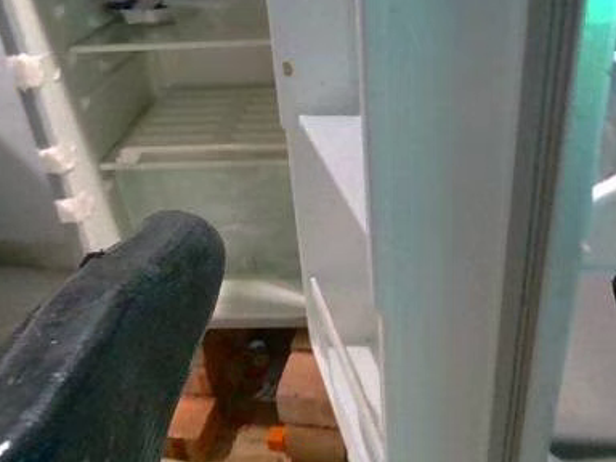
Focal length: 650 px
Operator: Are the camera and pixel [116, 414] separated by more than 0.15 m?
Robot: no
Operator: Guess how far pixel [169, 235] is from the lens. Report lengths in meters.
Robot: approx. 0.091 m
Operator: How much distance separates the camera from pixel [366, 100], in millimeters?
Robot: approx. 320 mm
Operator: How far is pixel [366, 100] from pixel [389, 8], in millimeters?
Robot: approx. 47 mm
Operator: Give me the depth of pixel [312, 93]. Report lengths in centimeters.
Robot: approx. 66.3 cm
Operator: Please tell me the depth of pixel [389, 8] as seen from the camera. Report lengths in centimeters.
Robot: approx. 29.3 cm
